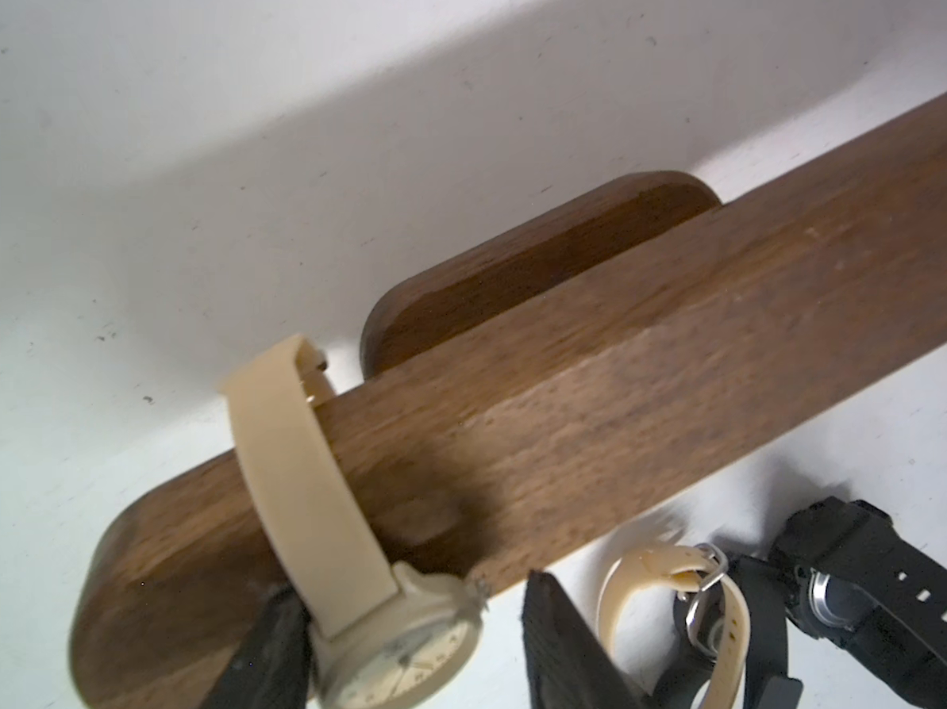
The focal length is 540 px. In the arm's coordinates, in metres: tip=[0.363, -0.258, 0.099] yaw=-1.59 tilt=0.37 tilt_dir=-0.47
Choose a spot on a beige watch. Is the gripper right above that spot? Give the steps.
Beige watch: pixel (397, 646)
Where the gripper would land: (424, 602)
Gap right in the picture ~ -0.006 m
Gap up in the picture ~ 0.004 m
Picture right, in the arm's axes = (cos(yaw), sin(yaw)) = (cos(-1.59), sin(-1.59)) = (-0.019, -1.000)
Picture up, in the arm's axes = (-sin(yaw), cos(yaw)) = (1.000, -0.019)
Move = gap right * picture right + gap up * picture up = -0.006 * (-0.019, -1.000) + 0.004 * (1.000, -0.019) = (0.004, 0.006) m
Goal = tip + move = (0.363, -0.258) + (0.004, 0.006) = (0.367, -0.252) m
Distance to move = sqrt(0.004**2 + 0.006**2) = 0.007 m
Lined up (within 0.02 m)? 0.007 < 0.02, so yes
